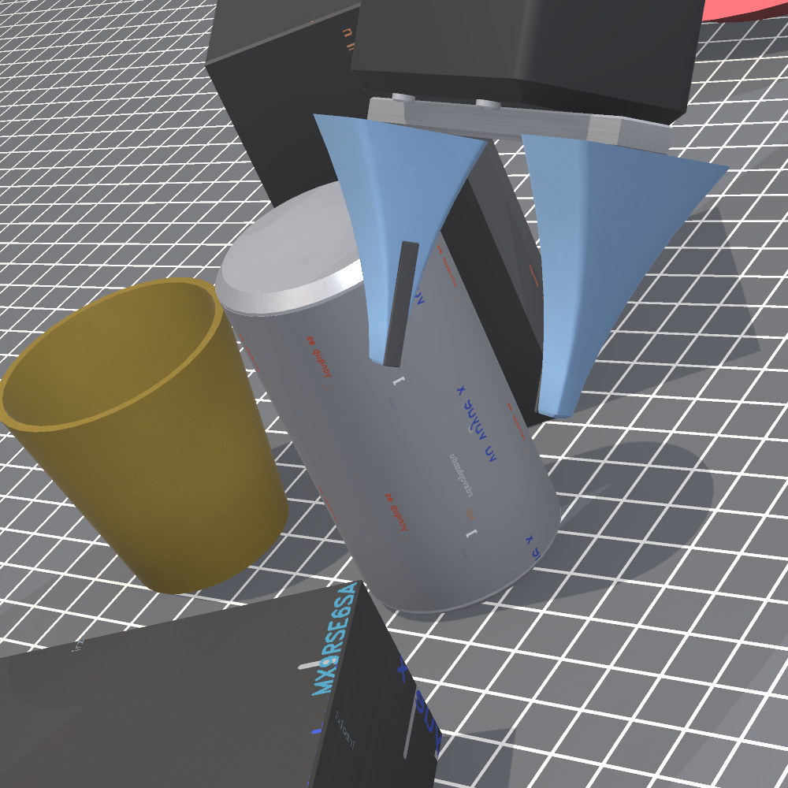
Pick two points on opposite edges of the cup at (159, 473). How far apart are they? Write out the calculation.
Physical size ≈ 10.6 cm
Edges: (86, 305), (209, 586)
Size in pixels = √((209 − 86)² + (586 − 305)²) = 307 px
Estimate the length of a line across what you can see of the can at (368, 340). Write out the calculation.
Physical size ≈ 13.4 cm
Edges: (294, 198), (500, 594)
Size in pixels = √((500 − 294)² + (594 − 198)²) = 446 px
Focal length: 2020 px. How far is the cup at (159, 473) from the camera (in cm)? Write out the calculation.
Depth = focal length × physical size ÷ size in pixels = 2020 × 10.6 ÷ 307 = 69.7 cm
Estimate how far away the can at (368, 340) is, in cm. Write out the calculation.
Depth = focal length × physical size ÷ size in pixels = 2020 × 13.4 ÷ 446 = 60.7 cm
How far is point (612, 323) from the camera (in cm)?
39.4
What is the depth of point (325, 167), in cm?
62.6
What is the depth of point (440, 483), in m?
0.58
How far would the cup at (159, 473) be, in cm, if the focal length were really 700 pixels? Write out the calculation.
Depth = focal length × physical size ÷ size in pixels = 700 × 10.6 ÷ 307 = 24.2 cm
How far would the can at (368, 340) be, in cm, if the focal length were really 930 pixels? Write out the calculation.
Depth = focal length × physical size ÷ size in pixels = 930 × 13.4 ÷ 446 = 27.9 cm
